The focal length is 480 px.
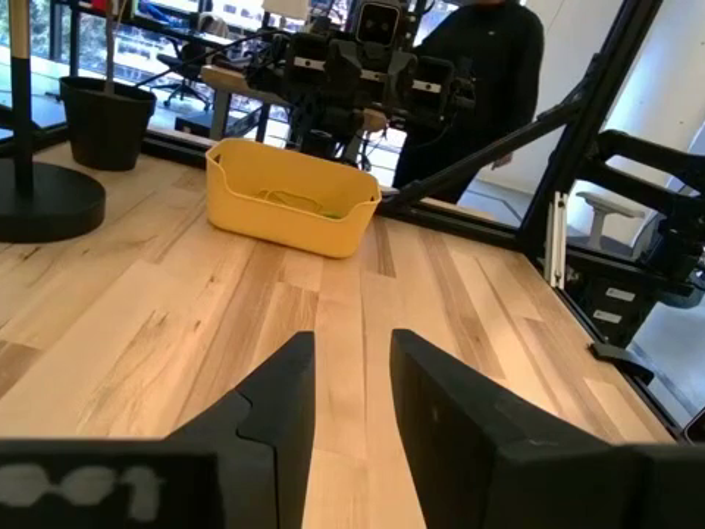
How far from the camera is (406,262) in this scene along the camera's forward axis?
61.9cm

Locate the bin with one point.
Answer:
[288,206]

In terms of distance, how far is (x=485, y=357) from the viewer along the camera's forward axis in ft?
1.514

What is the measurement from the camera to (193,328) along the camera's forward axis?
368 millimetres

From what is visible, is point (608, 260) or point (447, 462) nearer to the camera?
point (447, 462)

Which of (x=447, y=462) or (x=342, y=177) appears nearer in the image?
(x=447, y=462)

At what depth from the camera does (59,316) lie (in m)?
0.333

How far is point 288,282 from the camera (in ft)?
1.576

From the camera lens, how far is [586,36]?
12.766 feet

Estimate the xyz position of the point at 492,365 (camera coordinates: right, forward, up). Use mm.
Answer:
(129, 451, -93)

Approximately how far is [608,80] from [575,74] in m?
3.847

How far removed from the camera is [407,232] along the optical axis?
72.3 centimetres

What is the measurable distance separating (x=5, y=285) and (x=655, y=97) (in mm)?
4649

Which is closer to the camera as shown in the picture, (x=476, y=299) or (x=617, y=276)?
(x=476, y=299)

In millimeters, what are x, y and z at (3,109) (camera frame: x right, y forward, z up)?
(-452, 579, 201)

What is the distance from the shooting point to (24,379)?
0.273 meters

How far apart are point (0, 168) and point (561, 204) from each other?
73.4cm

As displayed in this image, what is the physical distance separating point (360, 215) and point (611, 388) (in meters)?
0.305
